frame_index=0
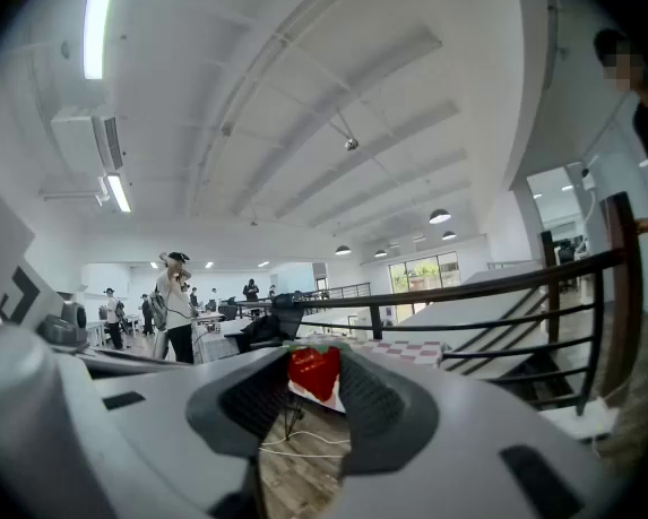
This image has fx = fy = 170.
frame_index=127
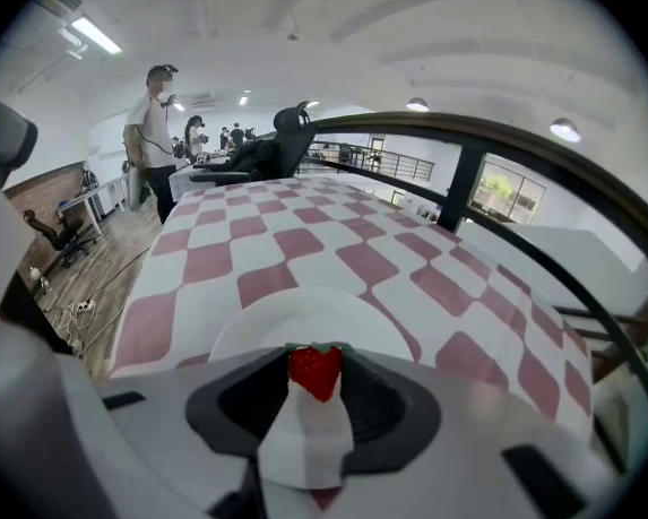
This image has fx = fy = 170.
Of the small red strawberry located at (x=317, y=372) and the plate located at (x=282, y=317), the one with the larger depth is the plate.
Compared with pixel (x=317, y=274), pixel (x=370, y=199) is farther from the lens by 0.9 ft.
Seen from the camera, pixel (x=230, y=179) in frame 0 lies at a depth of 9.7 ft.
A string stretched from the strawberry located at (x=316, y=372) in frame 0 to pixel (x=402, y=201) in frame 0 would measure 18.1 ft.
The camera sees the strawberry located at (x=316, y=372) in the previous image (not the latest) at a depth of 0.3 ft.
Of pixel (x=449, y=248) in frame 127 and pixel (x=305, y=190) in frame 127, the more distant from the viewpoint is pixel (x=305, y=190) in frame 127.
